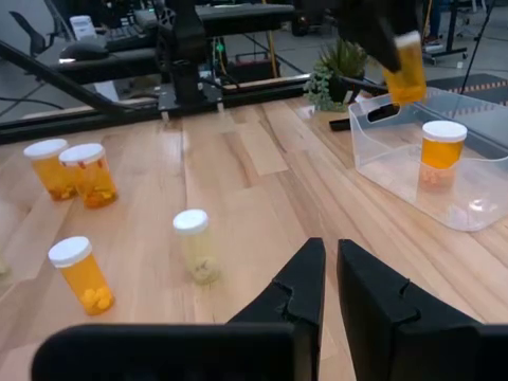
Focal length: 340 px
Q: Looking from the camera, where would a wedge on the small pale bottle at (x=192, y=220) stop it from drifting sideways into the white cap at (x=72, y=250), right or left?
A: Left
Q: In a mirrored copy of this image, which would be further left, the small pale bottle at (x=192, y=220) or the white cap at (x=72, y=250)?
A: The small pale bottle
